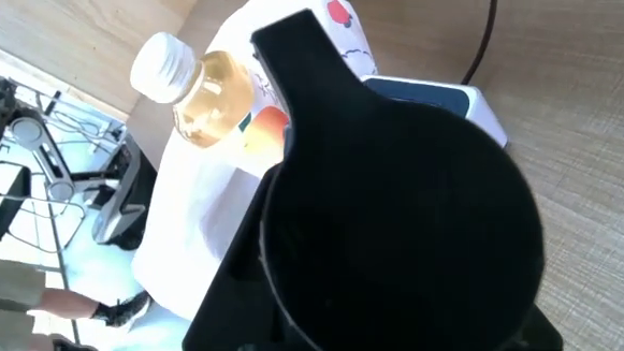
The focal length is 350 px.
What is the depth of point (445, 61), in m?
0.31
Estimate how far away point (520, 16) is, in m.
0.29
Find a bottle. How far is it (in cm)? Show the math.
Position in the image: (227, 119)
Edge pixels: (185, 137), (241, 64)
Size in the image = √((241 − 185)² + (137 − 64)²) = 92 px
Real size ≈ 6.3 cm
Distance from the camera = focal length × real size ÷ size in the image = 350 × 6.3 ÷ 92 = 24.0 cm
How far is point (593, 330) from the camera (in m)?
0.19
